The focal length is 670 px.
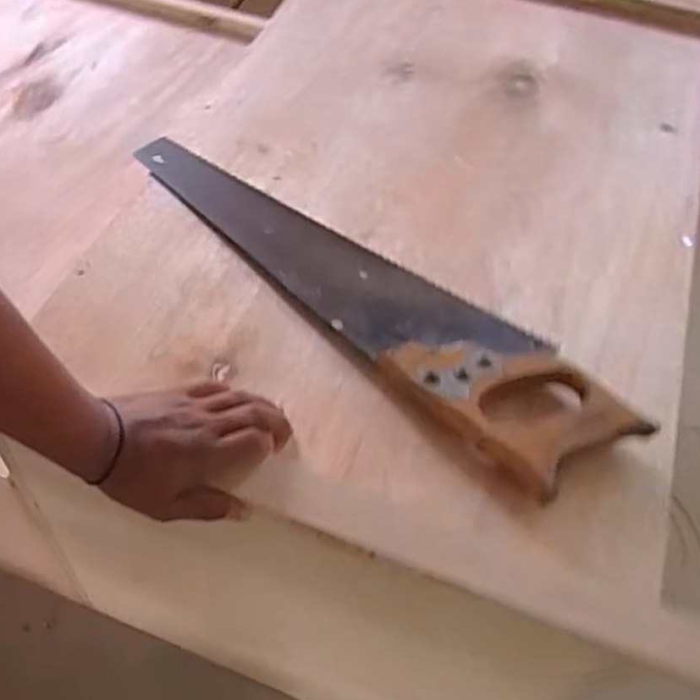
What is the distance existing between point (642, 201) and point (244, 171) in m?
0.41

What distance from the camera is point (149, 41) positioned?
1127 mm

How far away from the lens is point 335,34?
0.90 meters

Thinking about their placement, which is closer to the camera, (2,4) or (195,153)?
(195,153)

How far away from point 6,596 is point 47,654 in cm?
10.6

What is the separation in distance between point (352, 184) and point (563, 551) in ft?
1.37

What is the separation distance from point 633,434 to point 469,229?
0.830ft

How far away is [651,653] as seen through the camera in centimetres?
44.1

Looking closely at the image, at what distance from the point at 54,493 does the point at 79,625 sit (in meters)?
0.40

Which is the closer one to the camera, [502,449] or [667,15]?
[502,449]

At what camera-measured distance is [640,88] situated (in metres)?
0.89

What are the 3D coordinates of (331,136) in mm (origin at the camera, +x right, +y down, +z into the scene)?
(-28, -226, 767)

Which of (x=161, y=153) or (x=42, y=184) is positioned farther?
(x=42, y=184)

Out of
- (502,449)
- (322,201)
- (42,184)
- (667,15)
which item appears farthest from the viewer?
(667,15)

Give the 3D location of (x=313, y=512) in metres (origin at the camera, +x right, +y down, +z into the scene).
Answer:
(-0.027, 0.113, 0.458)

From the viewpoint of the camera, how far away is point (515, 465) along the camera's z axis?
0.50 metres

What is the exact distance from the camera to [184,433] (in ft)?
1.47

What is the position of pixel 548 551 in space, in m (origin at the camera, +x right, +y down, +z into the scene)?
(0.135, 0.143, 0.484)

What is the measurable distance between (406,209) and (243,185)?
0.17 m

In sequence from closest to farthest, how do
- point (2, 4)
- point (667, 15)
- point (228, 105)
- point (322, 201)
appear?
1. point (322, 201)
2. point (228, 105)
3. point (667, 15)
4. point (2, 4)

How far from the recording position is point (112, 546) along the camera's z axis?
644 mm

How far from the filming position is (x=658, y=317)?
681 millimetres

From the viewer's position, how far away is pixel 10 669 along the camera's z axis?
0.84m
